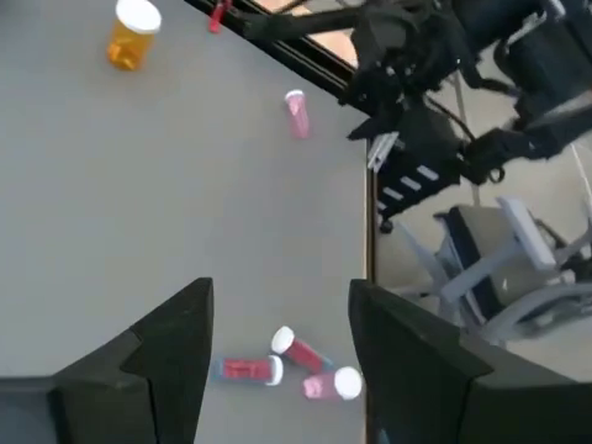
If you flipped this picture across its vertical axis, on which side of the yellowish bottle at <137, 22> would the white cap at <348, 382> be: left or right?
A. right B. left
=> B
After mirroring the image left-to-right, on which side of the gripper, right or left, would the white cap at <348, 382> sit?
A. left B. right
=> A
With y pointing up, when moving the mouse from the yellowish bottle at <137, 22> to the white cap at <348, 382>, is the vertical offset positive or negative?
A. negative B. positive
=> A
